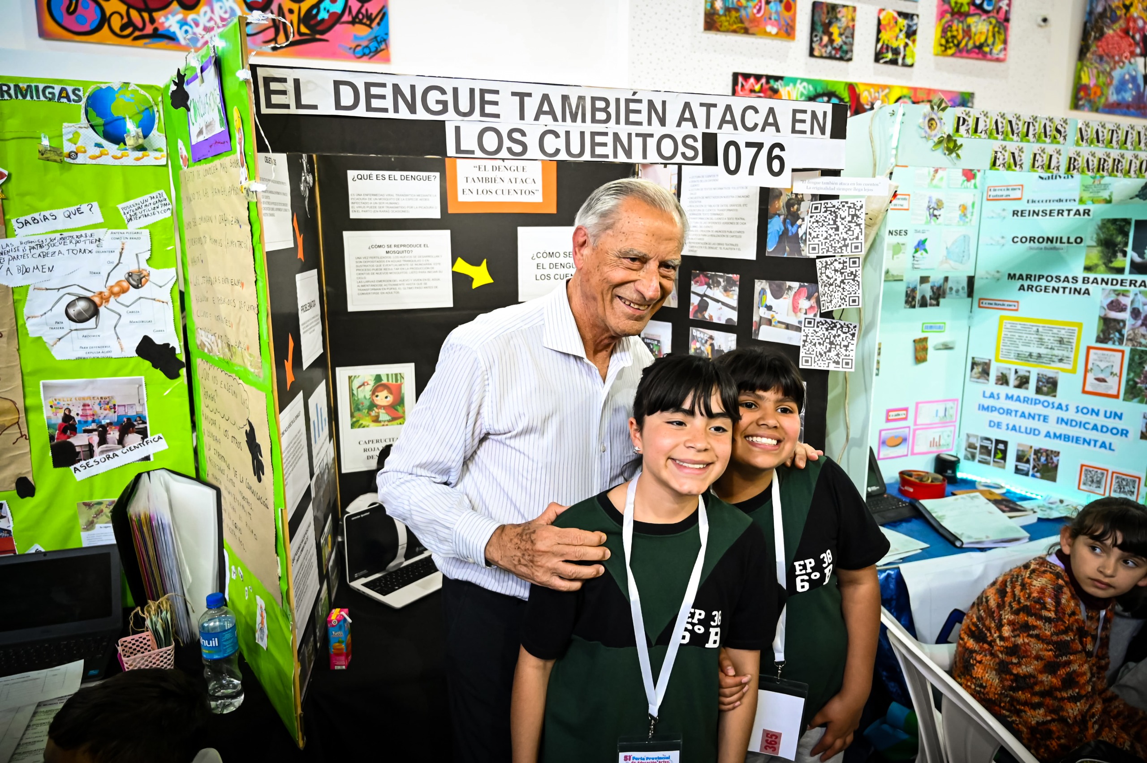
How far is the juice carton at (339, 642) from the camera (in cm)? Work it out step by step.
Edges: (338, 608), (342, 669)
Physical size ≈ 16.8 cm
Apparent size = sqrt((342 - 338)^2 + (669 - 608)^2) = 61 px
Focal length ≈ 640 px
Depth = focal length * physical size / apparent size = 640 * 16.8 / 61 = 176.3 cm
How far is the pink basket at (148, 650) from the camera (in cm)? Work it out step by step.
Edges: (117, 648), (174, 648)
Physical size ≈ 15.9 cm
Apparent size = 174 - 117 = 57 px
Depth = focal length * physical size / apparent size = 640 * 15.9 / 57 = 178.5 cm
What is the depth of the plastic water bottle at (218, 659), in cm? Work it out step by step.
Edges: (213, 593), (227, 712)
Physical size ≈ 31.3 cm
Apparent size = sqrt((227 - 213)^2 + (712 - 593)^2) = 120 px
Depth = focal length * physical size / apparent size = 640 * 31.3 / 120 = 166.9 cm
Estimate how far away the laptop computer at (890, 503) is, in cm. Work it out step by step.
Edges: (869, 449), (917, 515)
Physical size ≈ 35.5 cm
Apparent size = sqrt((917 - 869)^2 + (515 - 449)^2) = 82 px
Depth = focal length * physical size / apparent size = 640 * 35.5 / 82 = 277.1 cm
